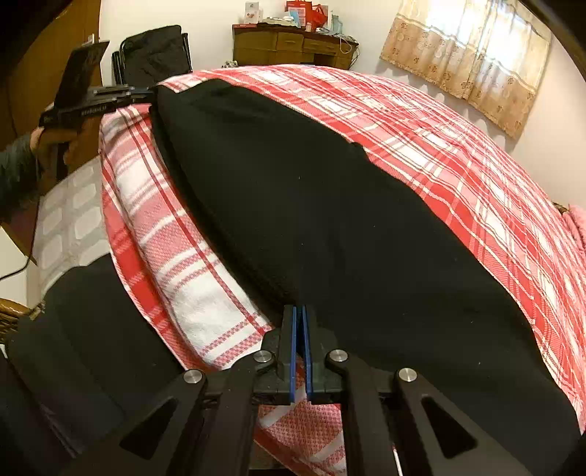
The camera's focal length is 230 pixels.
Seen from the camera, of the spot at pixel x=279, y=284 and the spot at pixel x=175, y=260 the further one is the spot at pixel x=175, y=260.
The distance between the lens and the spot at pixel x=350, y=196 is 16.4 centimetres.
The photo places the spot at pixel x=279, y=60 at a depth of 128.3 centimetres.
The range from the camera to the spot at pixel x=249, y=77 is 34.0 centimetres.
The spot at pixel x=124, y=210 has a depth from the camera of 18.1 centimetres.
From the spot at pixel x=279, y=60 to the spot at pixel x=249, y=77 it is 149.4 centimetres.
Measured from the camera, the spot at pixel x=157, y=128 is 20.0 centimetres away.
